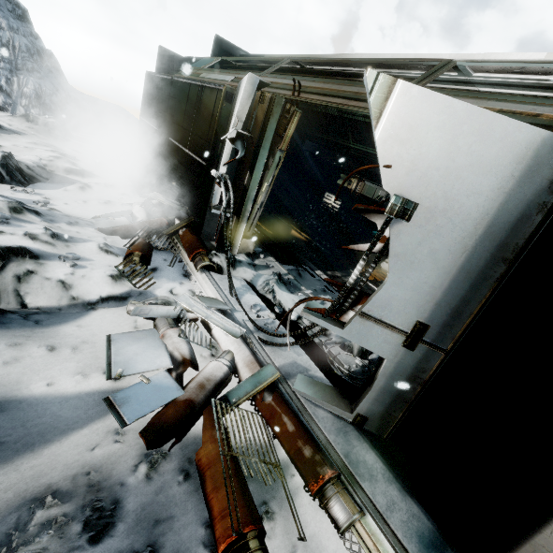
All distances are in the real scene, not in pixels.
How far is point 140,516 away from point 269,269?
167 inches

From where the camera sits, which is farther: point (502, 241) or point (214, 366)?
point (214, 366)

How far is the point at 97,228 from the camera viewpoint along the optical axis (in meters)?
4.90

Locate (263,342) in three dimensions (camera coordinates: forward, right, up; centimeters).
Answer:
(351, -15, -79)

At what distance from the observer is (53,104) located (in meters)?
11.8

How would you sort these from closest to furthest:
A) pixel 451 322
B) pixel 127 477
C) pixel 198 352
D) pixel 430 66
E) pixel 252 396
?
pixel 127 477 < pixel 451 322 < pixel 252 396 < pixel 198 352 < pixel 430 66

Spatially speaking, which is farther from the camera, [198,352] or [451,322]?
[198,352]

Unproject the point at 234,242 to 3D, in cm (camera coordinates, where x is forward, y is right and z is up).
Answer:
(549, -76, 60)

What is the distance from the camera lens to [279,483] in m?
2.39

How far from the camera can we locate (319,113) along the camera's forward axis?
39.0 feet

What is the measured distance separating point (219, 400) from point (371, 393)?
1.37m

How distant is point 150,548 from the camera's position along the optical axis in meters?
1.63

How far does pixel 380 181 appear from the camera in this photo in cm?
1270

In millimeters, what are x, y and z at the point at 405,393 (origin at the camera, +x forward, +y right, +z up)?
(2591, 1141, -1036)

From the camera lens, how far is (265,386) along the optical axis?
112 inches

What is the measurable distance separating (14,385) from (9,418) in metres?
0.35

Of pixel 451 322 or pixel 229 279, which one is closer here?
pixel 451 322

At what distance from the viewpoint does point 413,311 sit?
2368 millimetres

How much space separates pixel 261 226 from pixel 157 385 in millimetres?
7682

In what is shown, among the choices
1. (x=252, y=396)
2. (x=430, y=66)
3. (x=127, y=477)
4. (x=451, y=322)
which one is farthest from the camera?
(x=430, y=66)

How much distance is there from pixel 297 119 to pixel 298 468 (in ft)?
14.9

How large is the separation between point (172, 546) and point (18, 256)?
3.63 metres

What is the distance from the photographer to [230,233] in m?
4.61
